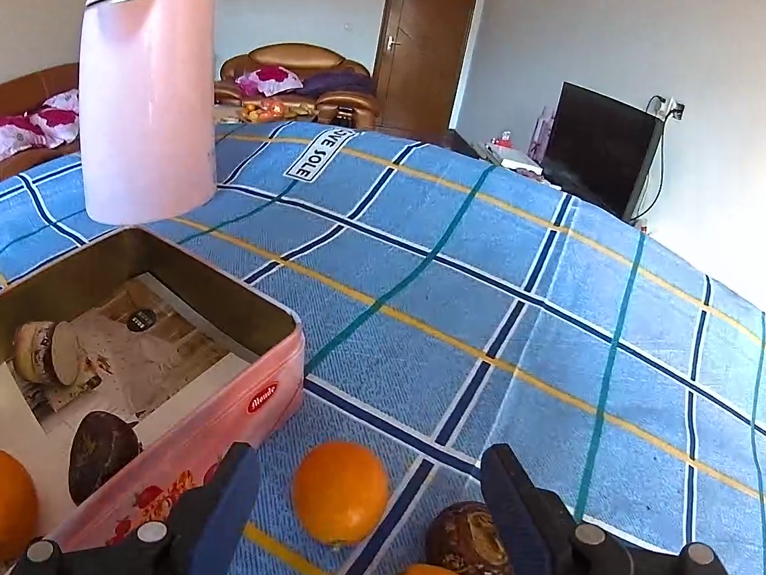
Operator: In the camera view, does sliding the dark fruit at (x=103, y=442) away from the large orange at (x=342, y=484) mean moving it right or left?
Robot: Left.
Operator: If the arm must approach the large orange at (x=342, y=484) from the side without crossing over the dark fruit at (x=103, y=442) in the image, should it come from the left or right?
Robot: Right.
